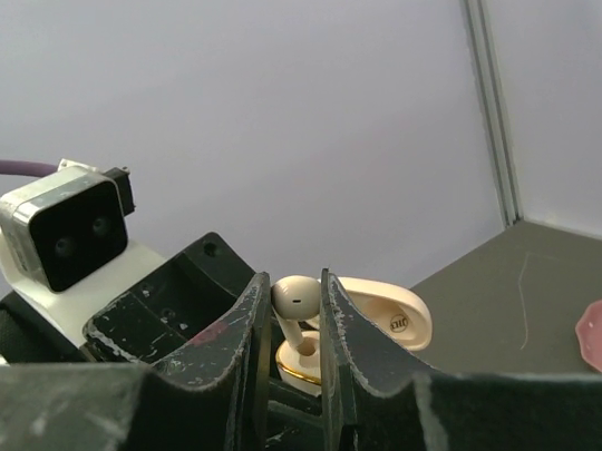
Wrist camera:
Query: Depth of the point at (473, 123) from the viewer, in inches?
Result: It's about 31.7 inches away.
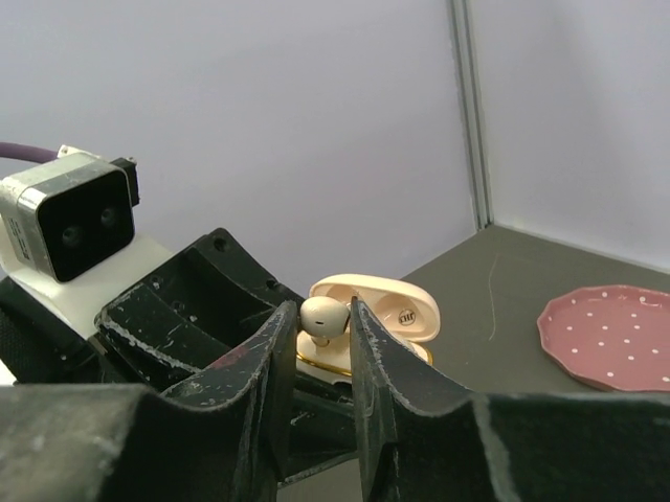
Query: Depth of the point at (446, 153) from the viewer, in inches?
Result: It's about 32.3 inches away.
